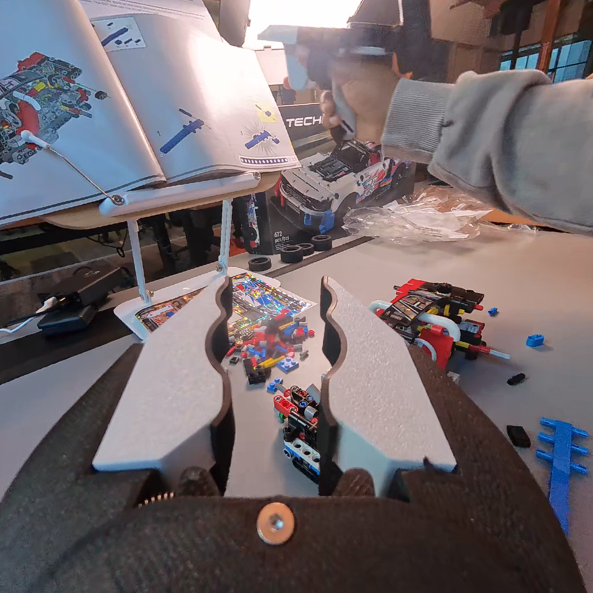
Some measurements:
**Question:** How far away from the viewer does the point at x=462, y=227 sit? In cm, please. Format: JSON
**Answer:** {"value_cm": 58.2}

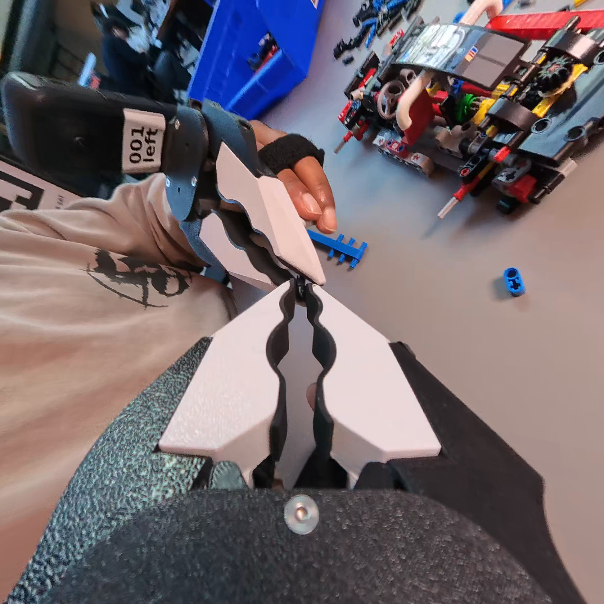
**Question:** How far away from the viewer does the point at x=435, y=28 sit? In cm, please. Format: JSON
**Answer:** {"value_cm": 17.9}

